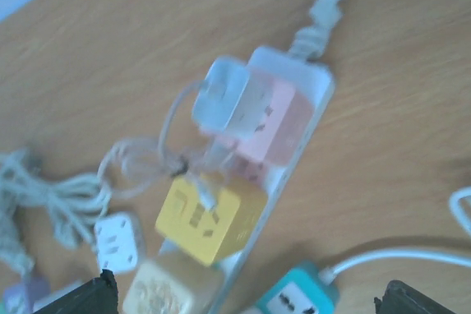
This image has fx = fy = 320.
> Sorting by position in the frame with the highest in the image listed first, which of the white plug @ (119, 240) or the white power strip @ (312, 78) comes first?
the white power strip
> In a y-up frame laid over the photo, is the y component of the offset vector from the white power strip toward the white plug negative or positive?
negative
> Judged from the camera's view, is the sentence 'the white power strip is not on the gripper's right' true or false?
false
> If the white power strip is to end up where the white plug is now, must it go right or left in the camera view?
left
> Suppose someone nudged the white plug closer to the gripper. In the camera's view, would it shift left or right?
right
